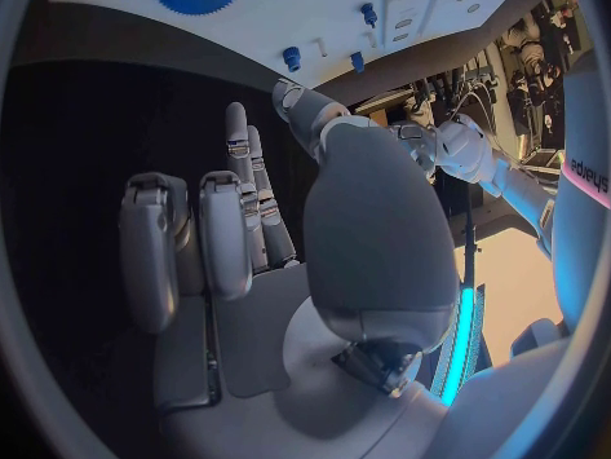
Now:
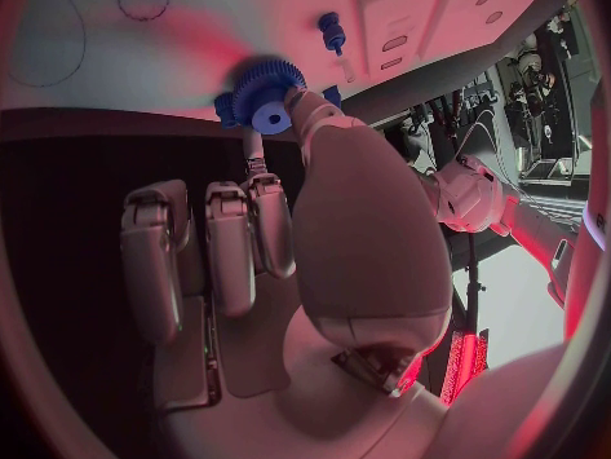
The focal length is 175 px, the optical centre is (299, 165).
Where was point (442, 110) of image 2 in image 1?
[442, 87]
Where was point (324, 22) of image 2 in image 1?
[365, 8]
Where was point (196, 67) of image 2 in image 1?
[288, 23]
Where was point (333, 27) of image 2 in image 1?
[370, 12]
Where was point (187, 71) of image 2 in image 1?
[281, 24]
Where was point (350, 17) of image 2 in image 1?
[380, 7]
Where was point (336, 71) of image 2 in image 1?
[363, 40]
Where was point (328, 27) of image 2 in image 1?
[367, 12]
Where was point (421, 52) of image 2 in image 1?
[421, 31]
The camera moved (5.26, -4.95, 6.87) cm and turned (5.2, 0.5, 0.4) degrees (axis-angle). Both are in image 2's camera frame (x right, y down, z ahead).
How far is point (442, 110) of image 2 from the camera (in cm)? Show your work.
Match in image 1: (442, 87)
Lens distortion: too large to triangulate
Estimated depth ≈ 60.6 cm
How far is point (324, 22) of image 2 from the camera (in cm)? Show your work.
Match in image 1: (365, 8)
Lens distortion: too large to triangulate
Estimated depth ≈ 9.4 cm
